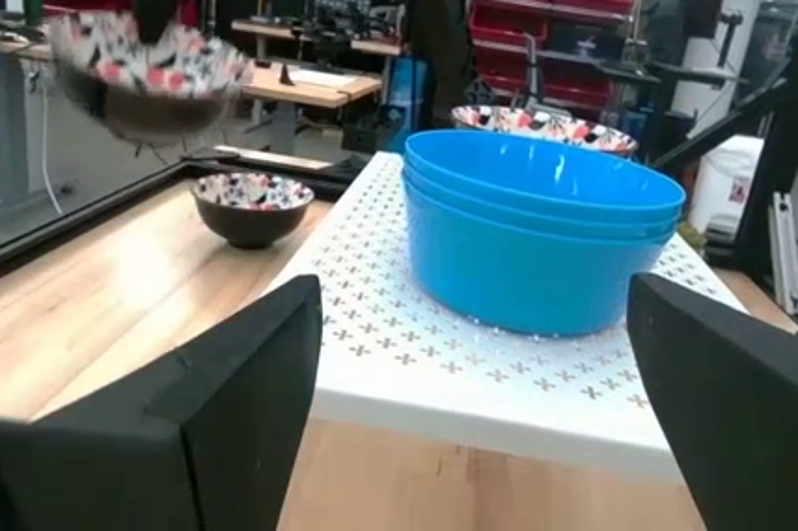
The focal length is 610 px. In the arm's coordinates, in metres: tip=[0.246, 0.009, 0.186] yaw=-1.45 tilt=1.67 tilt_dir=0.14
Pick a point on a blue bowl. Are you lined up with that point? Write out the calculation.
Blue bowl: pixel (536, 282)
Going straight down, the gripper lands: below the picture
Error right in the picture ≈ 0.035 m
Error up in the picture ≈ 0.107 m
Picture right, in the arm's axes = (cos(yaw), sin(yaw)) = (cos(-1.45), sin(-1.45)) = (0.121, -0.993)
Picture up, in the arm's axes = (-sin(yaw), cos(yaw)) = (0.993, 0.121)
Move = error right × picture right + error up × picture up = 0.035 × (0.121, -0.993) + 0.107 × (0.993, 0.121) = (0.110, -0.022) m
New position = tip + move = (0.246, 0.009) + (0.110, -0.022) = (0.356, -0.013) m
Distance to move = √(0.110² + (-0.022)²) = 0.112 m
Lined up (within 0.02 m)? 0.112 ≥ 0.02, so no
